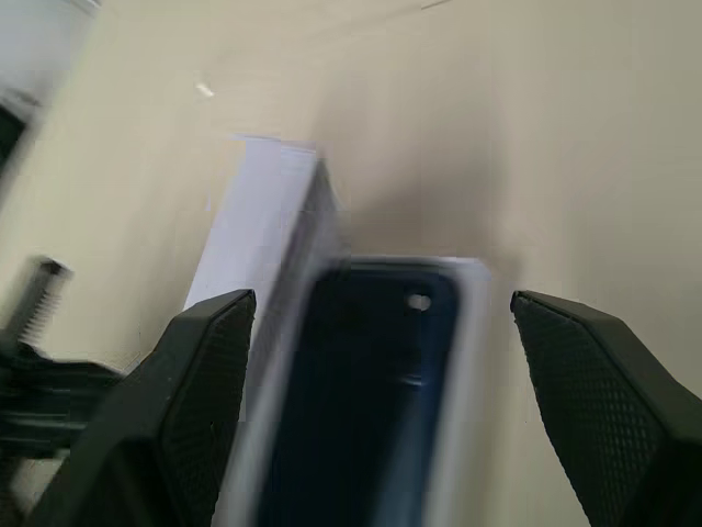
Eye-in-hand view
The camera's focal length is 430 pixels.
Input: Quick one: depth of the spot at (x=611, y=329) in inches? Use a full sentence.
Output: The spot at (x=611, y=329) sits 2.9 in from the camera.
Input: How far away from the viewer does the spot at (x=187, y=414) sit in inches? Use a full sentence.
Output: Seen from the camera, the spot at (x=187, y=414) lies at a depth of 2.4 in.
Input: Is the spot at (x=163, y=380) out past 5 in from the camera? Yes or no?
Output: no
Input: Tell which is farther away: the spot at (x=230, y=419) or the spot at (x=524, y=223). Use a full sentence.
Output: Of the spot at (x=230, y=419) and the spot at (x=524, y=223), the camera is farther from the spot at (x=524, y=223).
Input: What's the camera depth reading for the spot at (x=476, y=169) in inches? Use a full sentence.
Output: Along the camera's viewing axis, the spot at (x=476, y=169) is 6.6 in out.
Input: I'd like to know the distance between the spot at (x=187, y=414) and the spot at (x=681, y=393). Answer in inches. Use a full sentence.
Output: Taking depth into account, the spot at (x=187, y=414) and the spot at (x=681, y=393) are 2.8 in apart.
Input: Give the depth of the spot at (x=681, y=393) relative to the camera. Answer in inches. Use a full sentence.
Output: Relative to the camera, the spot at (x=681, y=393) sits at a depth of 2.4 in.
